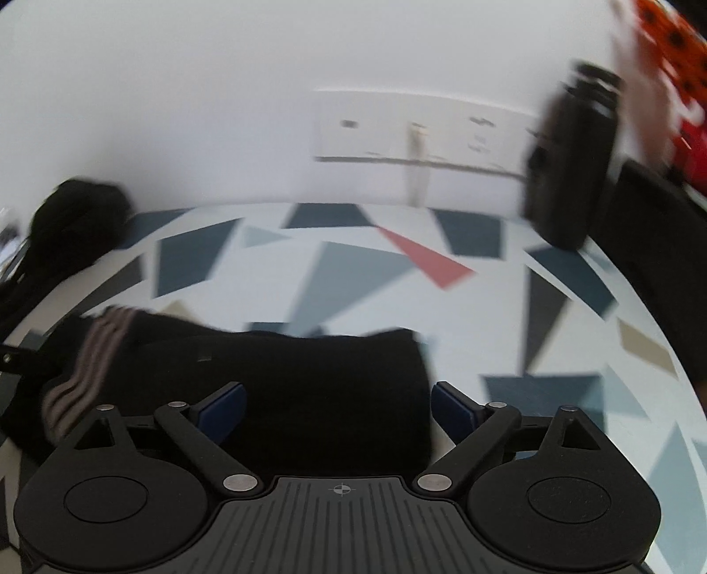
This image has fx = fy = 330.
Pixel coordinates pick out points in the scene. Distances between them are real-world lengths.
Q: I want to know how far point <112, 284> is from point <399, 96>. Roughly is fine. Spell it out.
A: Forty-one centimetres
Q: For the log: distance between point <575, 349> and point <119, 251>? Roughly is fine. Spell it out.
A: Fifty-three centimetres
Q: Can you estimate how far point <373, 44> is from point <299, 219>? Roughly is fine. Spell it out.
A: Twenty-five centimetres
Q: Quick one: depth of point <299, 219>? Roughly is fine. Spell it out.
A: Forty centimetres
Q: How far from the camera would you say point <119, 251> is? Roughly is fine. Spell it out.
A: Thirty-seven centimetres
